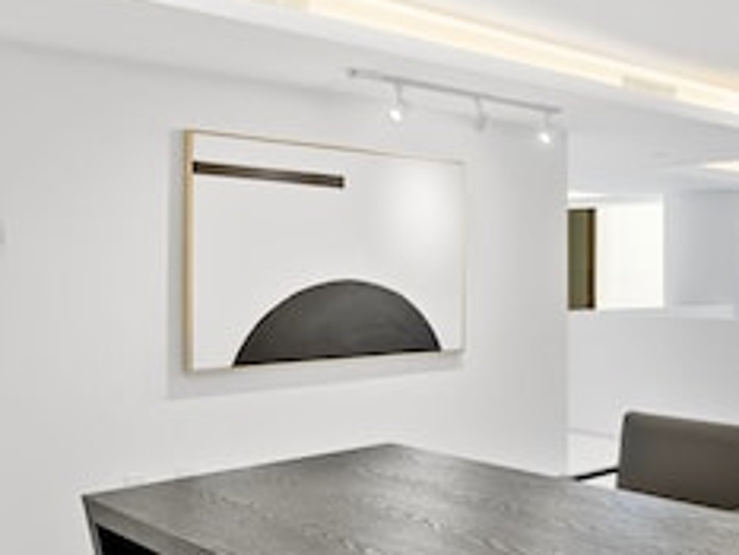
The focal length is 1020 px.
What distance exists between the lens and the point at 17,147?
160 inches

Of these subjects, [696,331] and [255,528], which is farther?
[696,331]

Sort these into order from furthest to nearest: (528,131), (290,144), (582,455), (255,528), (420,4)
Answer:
(582,455) → (528,131) → (290,144) → (420,4) → (255,528)

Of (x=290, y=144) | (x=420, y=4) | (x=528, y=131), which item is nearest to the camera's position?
(x=420, y=4)

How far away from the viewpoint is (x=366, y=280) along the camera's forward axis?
4.99m

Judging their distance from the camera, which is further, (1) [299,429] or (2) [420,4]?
(1) [299,429]

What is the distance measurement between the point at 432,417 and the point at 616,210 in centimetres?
729

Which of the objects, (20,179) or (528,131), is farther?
(528,131)

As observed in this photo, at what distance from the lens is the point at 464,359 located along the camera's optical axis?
5.41 meters

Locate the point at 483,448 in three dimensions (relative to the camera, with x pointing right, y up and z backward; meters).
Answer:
(0.63, -0.93, -5.48)

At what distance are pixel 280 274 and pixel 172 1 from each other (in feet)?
5.10

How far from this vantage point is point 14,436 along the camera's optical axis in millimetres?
4048

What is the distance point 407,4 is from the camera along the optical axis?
3.96m

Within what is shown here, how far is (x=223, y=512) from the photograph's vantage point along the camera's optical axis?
215cm

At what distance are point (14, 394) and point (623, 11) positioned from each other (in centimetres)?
271

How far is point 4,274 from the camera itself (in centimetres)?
403

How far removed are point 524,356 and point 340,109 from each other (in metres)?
1.76

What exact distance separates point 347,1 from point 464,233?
5.91 feet

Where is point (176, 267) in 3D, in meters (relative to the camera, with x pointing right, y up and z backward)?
(-0.77, 0.04, -4.44)

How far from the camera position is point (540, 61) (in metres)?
4.50

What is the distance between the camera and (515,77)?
4336 mm

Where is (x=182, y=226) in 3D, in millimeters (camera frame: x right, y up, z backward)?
(-742, 208, -4429)

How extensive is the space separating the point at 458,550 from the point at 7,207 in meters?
2.76
